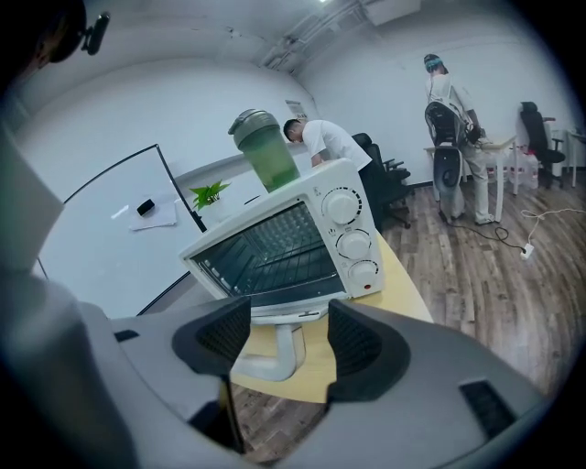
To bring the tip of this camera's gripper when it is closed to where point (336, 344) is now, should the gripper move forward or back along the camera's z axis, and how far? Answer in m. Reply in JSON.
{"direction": "back", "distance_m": 0.033}

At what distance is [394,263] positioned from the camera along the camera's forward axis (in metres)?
0.29

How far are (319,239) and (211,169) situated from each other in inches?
50.87

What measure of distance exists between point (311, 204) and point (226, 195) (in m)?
1.34

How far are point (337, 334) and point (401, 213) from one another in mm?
2206

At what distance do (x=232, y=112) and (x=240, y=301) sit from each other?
1.86 m

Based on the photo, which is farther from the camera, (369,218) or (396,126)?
(396,126)

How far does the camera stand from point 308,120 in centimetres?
214.0

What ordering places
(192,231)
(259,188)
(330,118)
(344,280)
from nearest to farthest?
(344,280) < (192,231) < (259,188) < (330,118)

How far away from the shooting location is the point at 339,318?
0.242 ft

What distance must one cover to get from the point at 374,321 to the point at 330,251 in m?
0.17

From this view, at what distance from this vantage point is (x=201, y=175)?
113.2cm

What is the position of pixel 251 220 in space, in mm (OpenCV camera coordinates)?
(-65, -15, 213)

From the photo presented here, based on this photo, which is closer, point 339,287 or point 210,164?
point 339,287

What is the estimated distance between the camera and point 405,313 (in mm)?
187

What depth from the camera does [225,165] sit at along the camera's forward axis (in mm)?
1296

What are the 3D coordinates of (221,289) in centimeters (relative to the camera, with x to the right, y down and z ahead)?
(-20.0, 16.7, 34.6)

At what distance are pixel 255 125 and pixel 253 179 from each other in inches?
56.68

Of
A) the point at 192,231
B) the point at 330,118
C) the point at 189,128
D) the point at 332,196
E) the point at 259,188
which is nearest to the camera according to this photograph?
the point at 332,196

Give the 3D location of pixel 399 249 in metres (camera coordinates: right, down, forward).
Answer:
(1.113, 0.208, 1.214)

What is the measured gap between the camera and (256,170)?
0.801 feet

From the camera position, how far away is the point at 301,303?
301mm

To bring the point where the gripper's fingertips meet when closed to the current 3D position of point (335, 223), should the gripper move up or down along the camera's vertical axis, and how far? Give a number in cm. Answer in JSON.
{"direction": "up", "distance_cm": 6.2}

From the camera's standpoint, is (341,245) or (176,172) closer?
(341,245)

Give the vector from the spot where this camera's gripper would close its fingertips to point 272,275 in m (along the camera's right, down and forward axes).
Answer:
(-0.064, 0.110, 0.368)

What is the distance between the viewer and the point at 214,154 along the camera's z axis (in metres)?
1.08

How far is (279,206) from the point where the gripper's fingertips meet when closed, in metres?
0.12
